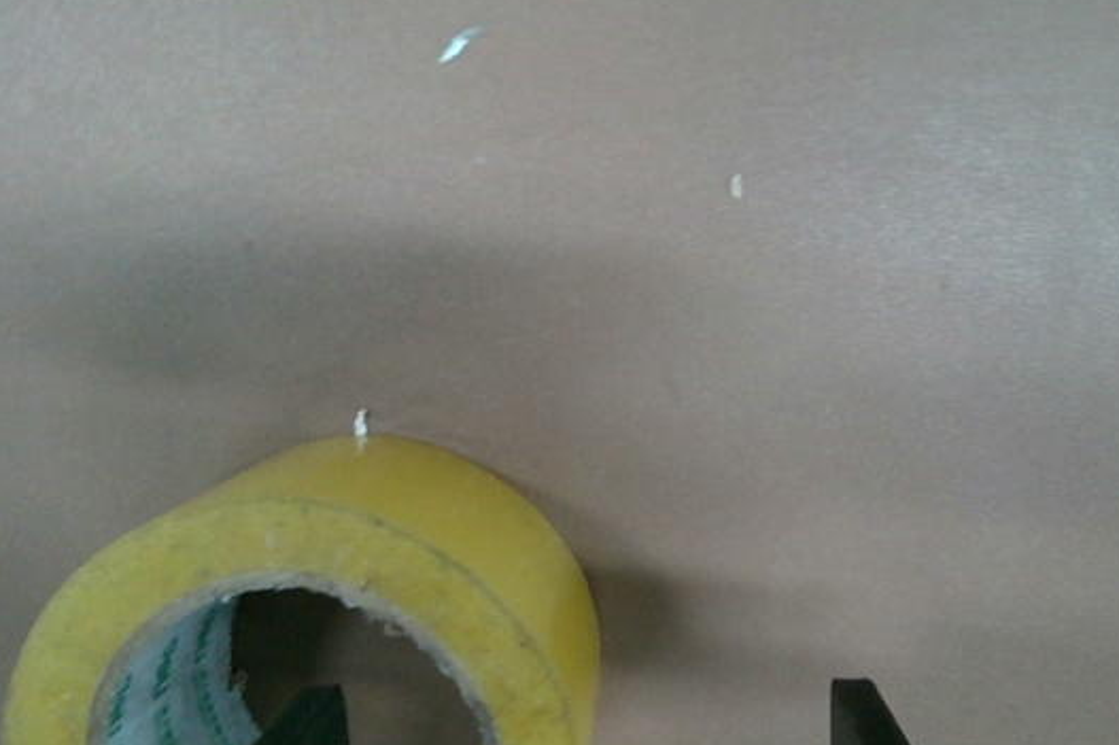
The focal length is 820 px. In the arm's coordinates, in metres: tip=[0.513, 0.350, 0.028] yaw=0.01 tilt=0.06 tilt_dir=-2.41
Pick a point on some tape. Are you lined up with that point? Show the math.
Tape: pixel (126, 714)
Where the gripper would land: (590, 697)
Offset right in the picture ~ -0.091 m
Offset up in the picture ~ 0.000 m
Picture right, in the arm's axes = (cos(yaw), sin(yaw)) = (cos(0.01), sin(0.01)) = (1.000, 0.010)
Picture up, in the arm's axes = (-sin(yaw), cos(yaw)) = (-0.010, 1.000)
Move = offset right * picture right + offset up * picture up = -0.091 * (1.000, 0.010) + 0.000 * (-0.010, 1.000) = (-0.091, -0.001) m
New position = tip + move = (0.513, 0.350) + (-0.091, -0.001) = (0.422, 0.349) m
Distance to move = sqrt((-0.091)**2 + (-0.001)**2) = 0.091 m
Lined up (within 0.02 m)? 0.091 >= 0.02, so no
